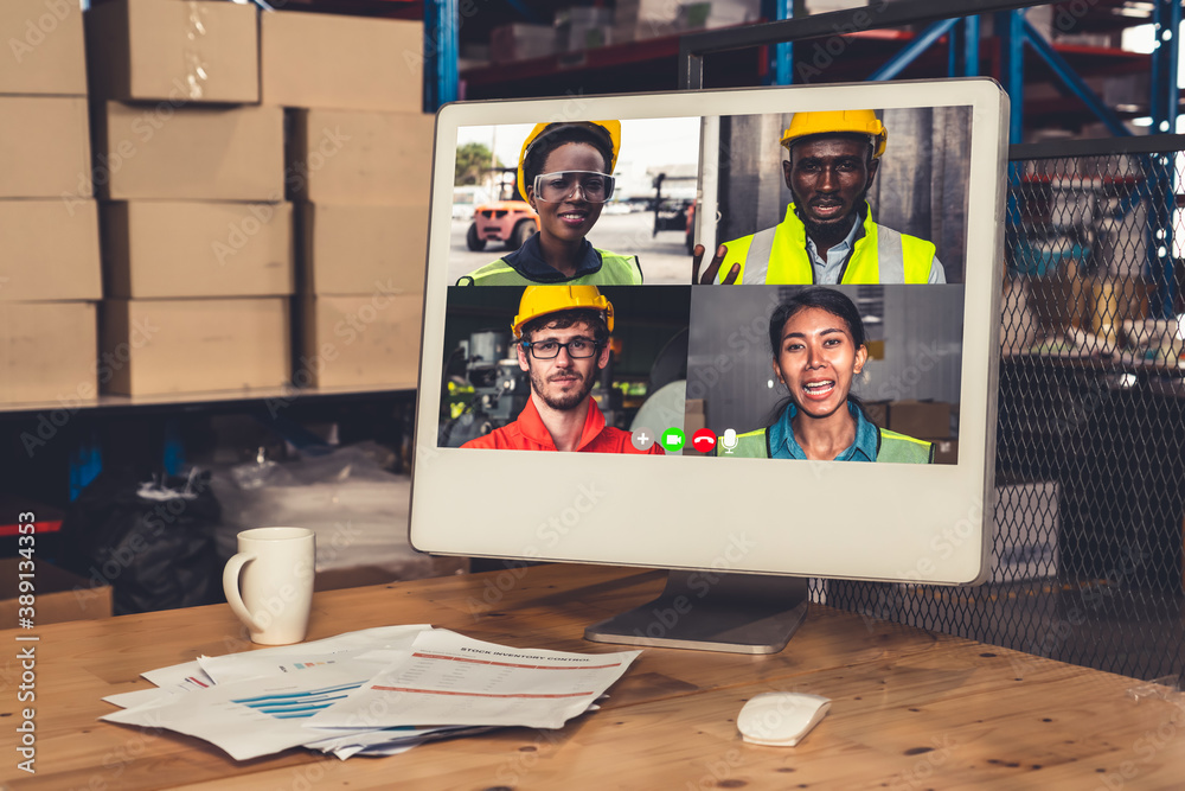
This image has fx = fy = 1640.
Tell me the distance from the viewpoint to the monitor stand. (Unit: feet)
5.0 feet
Depth of the spot at [737, 114] from the viewer? (Unit: feet)
4.9 feet
What's the depth to the white coffee mug? (Unit: feet)
4.9 feet
For this image, determine the depth of the computer monitor. (Unit: feet)
4.8 feet
Depth to the spot at [918, 125], please. (Unit: feet)
4.7 feet
How far away does the spot at [702, 163] sit from the point where this was shot? (Unit: feet)
4.9 feet
